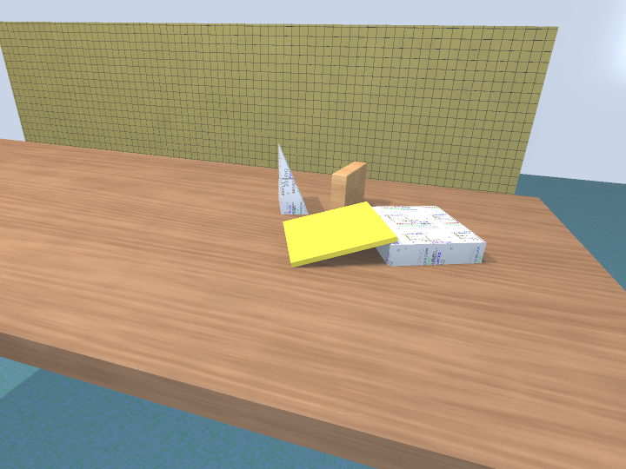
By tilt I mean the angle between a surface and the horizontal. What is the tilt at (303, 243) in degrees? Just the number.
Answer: 14
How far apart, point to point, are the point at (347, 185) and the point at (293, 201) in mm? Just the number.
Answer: 78
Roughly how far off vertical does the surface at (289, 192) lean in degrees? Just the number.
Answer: 0
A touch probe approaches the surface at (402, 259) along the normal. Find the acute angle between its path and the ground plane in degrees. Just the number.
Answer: 0
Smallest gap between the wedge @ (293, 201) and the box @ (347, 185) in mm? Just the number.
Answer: 31
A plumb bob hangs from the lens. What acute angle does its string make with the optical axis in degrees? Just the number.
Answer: 67
